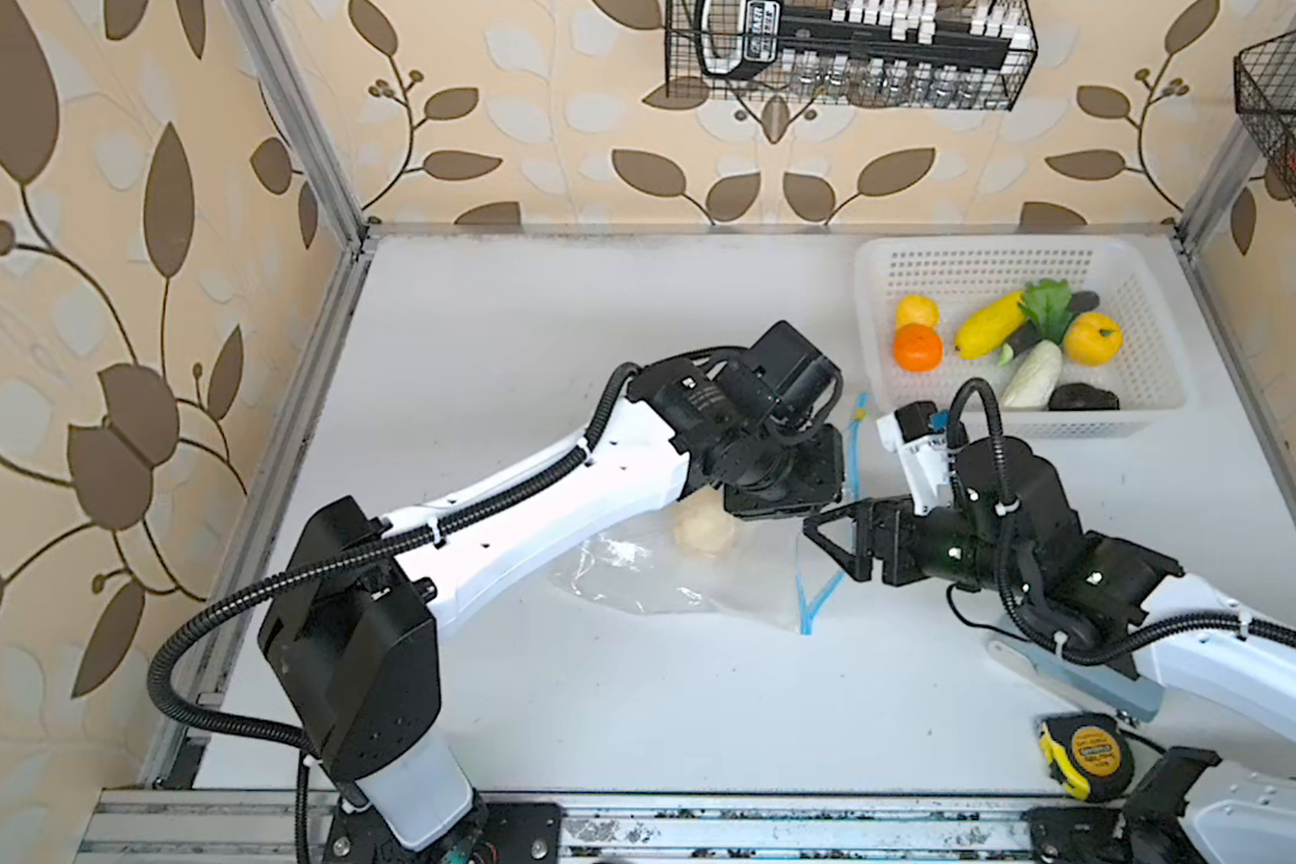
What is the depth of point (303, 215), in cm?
114.8
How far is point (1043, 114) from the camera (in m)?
1.124
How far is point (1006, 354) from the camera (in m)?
1.067
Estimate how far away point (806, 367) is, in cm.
62.9
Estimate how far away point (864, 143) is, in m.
1.160
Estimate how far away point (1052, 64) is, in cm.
106.8
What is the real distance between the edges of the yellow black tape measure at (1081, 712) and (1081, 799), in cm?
7.1
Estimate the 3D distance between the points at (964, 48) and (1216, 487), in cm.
56.5
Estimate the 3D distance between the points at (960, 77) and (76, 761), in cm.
98.5
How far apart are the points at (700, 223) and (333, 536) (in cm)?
85.4
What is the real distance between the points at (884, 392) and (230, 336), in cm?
72.7
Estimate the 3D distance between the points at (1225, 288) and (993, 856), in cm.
82.7
